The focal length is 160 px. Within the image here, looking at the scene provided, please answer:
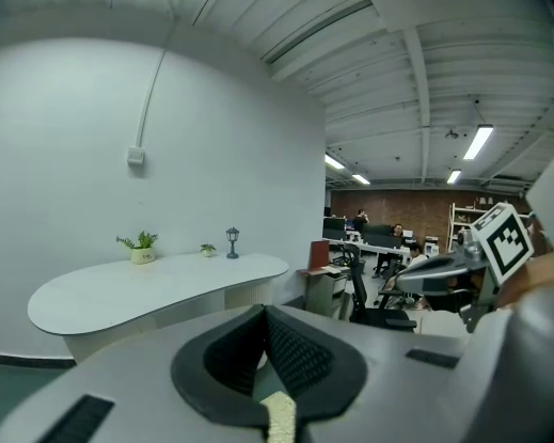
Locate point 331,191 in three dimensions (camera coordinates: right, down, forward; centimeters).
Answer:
(202.4, -111.0, 584.9)

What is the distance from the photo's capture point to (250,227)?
4.299 feet

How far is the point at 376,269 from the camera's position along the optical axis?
12.430ft

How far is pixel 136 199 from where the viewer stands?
0.725m

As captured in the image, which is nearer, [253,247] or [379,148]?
[253,247]

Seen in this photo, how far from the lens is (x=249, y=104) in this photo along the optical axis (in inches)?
47.22

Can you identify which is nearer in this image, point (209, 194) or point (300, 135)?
point (209, 194)

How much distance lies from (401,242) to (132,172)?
176.56 inches

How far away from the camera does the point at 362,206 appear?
18.872 ft

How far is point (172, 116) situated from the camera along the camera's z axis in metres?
0.808

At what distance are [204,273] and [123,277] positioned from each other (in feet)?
1.250

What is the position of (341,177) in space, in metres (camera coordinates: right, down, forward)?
(2.123, -1.446, 5.119)

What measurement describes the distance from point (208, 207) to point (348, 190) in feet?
19.572

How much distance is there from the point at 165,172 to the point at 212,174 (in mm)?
316

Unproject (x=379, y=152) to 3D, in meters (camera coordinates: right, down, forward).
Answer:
(2.441, -1.640, 3.374)

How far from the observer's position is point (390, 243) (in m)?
3.098

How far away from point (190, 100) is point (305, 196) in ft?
4.668

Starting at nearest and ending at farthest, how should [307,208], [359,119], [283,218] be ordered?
[283,218]
[307,208]
[359,119]

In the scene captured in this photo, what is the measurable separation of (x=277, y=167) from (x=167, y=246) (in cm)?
113.0

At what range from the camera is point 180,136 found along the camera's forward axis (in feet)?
2.848

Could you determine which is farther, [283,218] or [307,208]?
[307,208]

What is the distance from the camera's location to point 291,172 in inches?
64.03

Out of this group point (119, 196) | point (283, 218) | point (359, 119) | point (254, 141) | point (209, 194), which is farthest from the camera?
point (359, 119)
